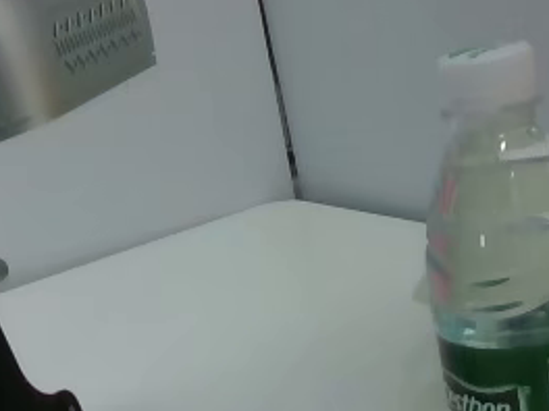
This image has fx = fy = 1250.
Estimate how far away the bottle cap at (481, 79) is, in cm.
39.9
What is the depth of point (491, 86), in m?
0.412
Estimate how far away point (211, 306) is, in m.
0.822
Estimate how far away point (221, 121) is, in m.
1.027
